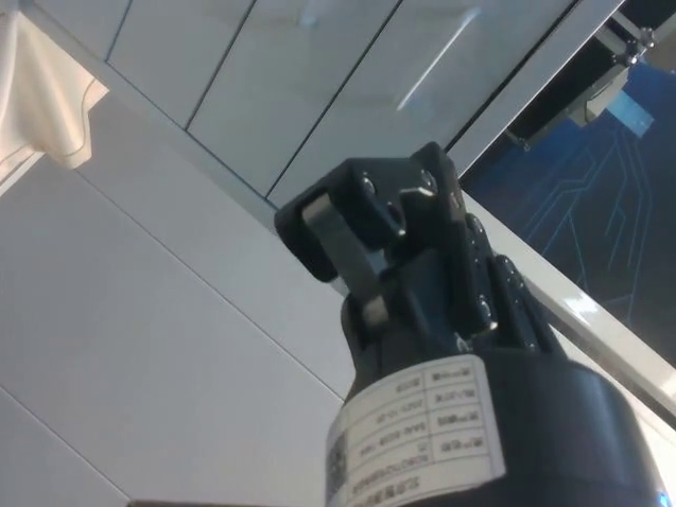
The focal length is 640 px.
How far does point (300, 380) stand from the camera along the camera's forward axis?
1.286 metres

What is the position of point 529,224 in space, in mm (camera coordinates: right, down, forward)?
(754, -115, 2555)

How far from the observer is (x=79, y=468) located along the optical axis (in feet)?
4.000

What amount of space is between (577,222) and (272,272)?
1669mm

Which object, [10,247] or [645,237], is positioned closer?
[10,247]

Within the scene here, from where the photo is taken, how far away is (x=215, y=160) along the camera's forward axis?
1.544 ft

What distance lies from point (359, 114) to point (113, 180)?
100.2cm

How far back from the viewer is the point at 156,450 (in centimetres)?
123.9

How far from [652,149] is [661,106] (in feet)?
0.591

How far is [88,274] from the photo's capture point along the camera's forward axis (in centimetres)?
127.8

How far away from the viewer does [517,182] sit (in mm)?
2576

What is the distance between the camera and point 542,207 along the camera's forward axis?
256.7 centimetres

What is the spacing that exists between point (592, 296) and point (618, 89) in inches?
30.78

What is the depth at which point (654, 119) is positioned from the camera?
264.5 cm

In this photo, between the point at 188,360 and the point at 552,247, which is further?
the point at 552,247

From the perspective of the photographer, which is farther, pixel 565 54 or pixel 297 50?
pixel 297 50

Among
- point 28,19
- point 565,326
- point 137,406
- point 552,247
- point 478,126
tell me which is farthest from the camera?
point 552,247

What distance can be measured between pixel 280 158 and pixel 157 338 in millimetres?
910

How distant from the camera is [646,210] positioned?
2598 millimetres

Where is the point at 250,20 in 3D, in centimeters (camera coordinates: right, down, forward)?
(-5.6, -15.0, 42.2)

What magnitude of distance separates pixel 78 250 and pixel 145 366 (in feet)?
0.869

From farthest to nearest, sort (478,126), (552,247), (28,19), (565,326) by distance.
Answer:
(552,247)
(565,326)
(28,19)
(478,126)

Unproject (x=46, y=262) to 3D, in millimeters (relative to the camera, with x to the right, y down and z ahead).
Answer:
(-570, 18, 1272)
